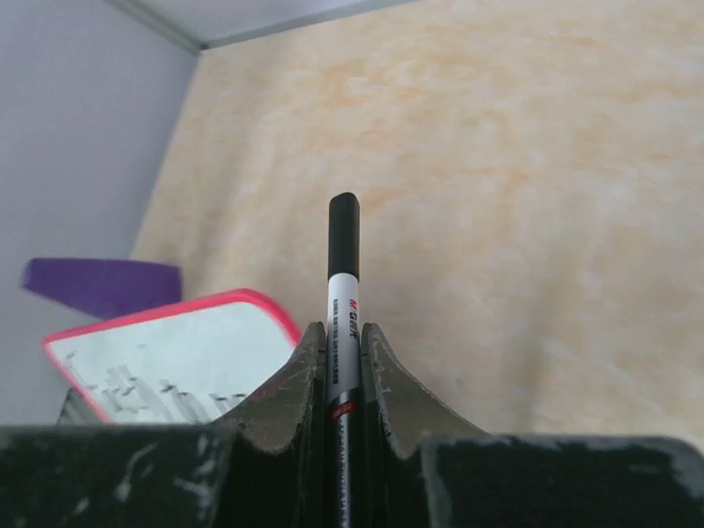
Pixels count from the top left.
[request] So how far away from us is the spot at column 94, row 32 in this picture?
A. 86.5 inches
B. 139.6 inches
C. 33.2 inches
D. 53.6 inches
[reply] C
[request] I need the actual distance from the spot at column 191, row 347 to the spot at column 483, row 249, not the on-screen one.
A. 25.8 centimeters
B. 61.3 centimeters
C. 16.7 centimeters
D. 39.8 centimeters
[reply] A
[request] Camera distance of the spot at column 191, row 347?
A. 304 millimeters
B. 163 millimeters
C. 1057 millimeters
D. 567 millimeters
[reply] A
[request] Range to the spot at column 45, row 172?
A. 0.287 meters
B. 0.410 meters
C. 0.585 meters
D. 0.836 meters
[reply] D
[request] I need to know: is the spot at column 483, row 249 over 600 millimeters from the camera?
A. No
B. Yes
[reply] A
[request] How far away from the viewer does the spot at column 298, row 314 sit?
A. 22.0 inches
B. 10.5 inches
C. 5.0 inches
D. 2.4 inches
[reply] A
